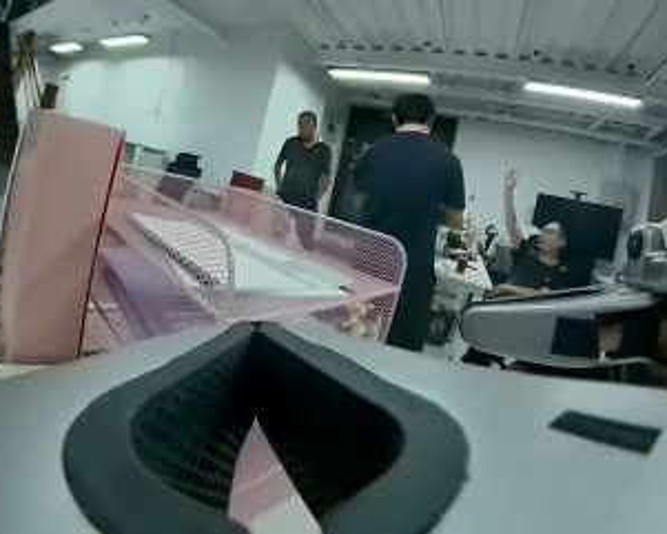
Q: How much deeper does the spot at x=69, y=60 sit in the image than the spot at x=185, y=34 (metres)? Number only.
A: 0.61
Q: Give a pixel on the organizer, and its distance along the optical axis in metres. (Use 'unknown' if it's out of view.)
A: x=315, y=244, 0.42 meters
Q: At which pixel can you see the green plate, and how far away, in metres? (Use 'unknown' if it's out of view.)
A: unknown
